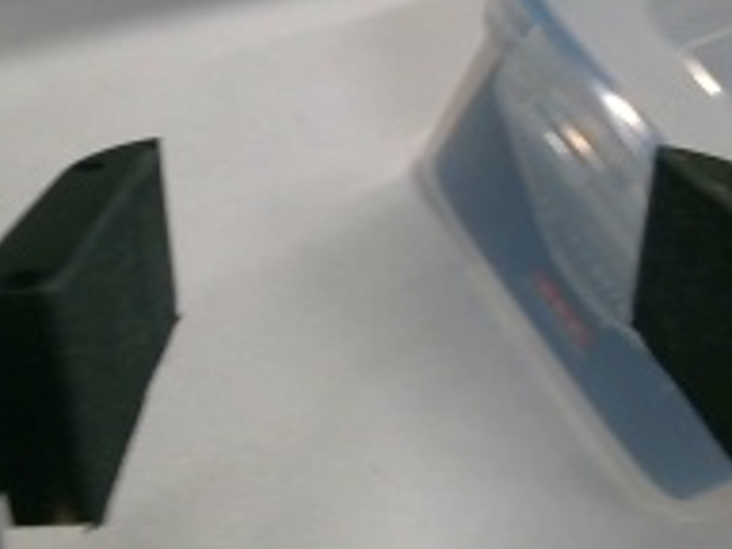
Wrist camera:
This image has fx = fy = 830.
**is the camera less than 6cm away from the spot at pixel (108, 432)**
Nope

**depth check: the spot at pixel (501, 245) vs the spot at pixel (562, 226), which is farther**
spot at pixel (501, 245)

**Report the point-to-point distance between the spot at pixel (142, 482) and the spot at pixel (203, 139). In cm, please. Leave out the unit.**
8.5

**What is the distance between the camera and the spot at pixel (627, 482) in cm? Leave out the unit.**
19.3

**Which object, the spot at pixel (142, 482) or the spot at pixel (287, 226), has more distance to the camera?**
spot at pixel (287, 226)

**I want to know how far the spot at pixel (203, 139) is from the camera. In cm, please. Leave out the unit.**
20.3

